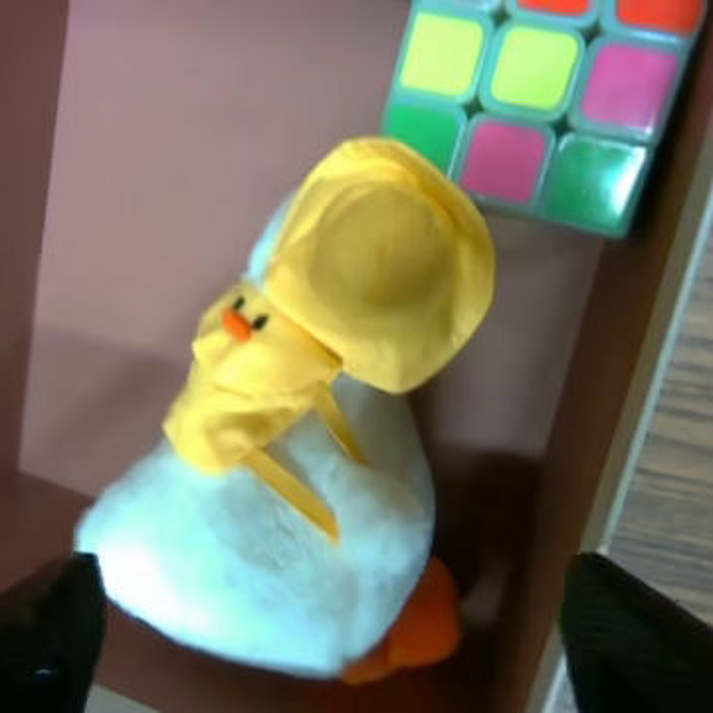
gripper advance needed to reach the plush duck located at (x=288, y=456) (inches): 2.0
